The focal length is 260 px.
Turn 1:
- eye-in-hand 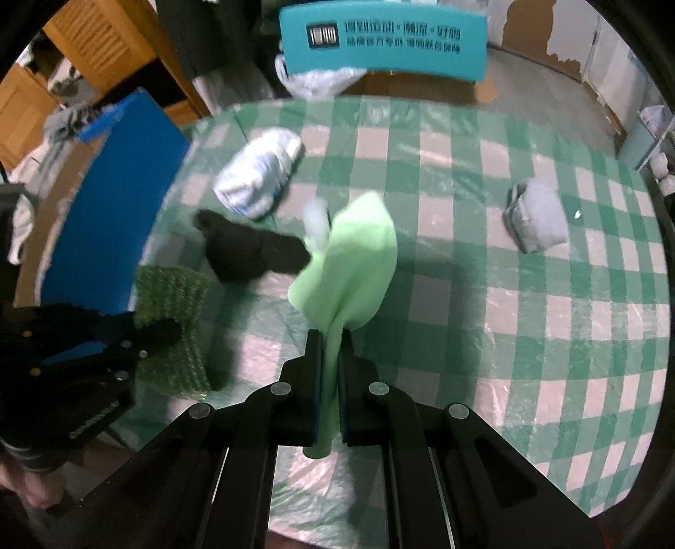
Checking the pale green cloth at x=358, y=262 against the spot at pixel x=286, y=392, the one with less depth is the spot at pixel x=286, y=392.
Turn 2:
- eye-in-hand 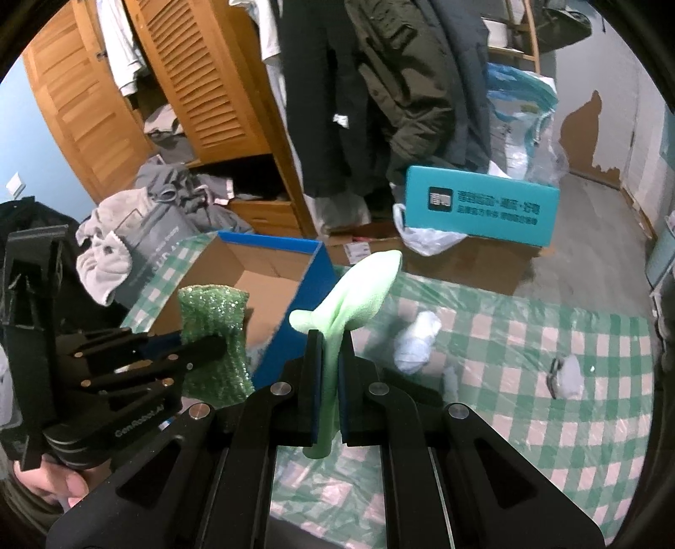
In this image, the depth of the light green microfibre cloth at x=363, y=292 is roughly 12.4 centimetres.
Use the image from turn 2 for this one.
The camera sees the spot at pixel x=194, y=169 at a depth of 104.8 centimetres.
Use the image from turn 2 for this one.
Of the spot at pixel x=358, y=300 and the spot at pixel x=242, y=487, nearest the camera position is the spot at pixel x=242, y=487.
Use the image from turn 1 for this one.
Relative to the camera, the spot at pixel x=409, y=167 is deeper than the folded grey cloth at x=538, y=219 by 7.1 centimetres.
